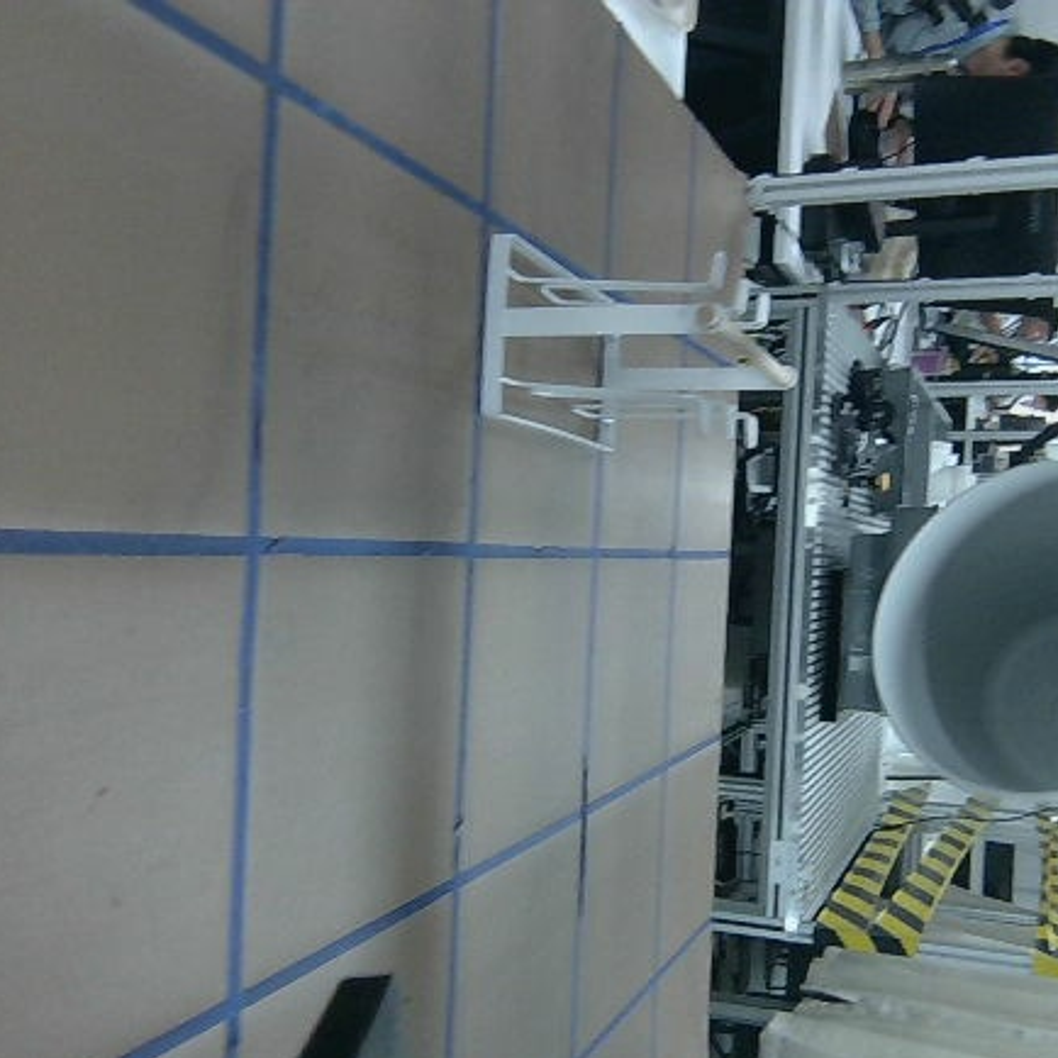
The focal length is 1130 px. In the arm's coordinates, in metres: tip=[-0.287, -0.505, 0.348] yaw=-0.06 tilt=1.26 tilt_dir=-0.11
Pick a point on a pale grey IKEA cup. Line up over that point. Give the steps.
Pale grey IKEA cup: pixel (1051, 635)
Going straight down, the gripper lands: left of the picture
Error right in the picture ≈ 0.247 m
Error up in the picture ≈ 0.004 m
Picture right, in the arm's axes = (cos(yaw), sin(yaw)) = (cos(-0.06), sin(-0.06)) = (0.998, -0.060)
Picture up, in the arm's axes = (-sin(yaw), cos(yaw)) = (0.060, 0.998)
Move = error right × picture right + error up × picture up = 0.247 × (0.998, -0.060) + 0.004 × (0.060, 0.998) = (0.247, -0.011) m
Target = tip + move = (-0.287, -0.505) + (0.247, -0.011) = (-0.040, -0.516) m
Distance to move = √(0.247² + (-0.011)²) = 0.247 m
Already lined up (within 0.02 m)? 0.247 ≥ 0.02, so no
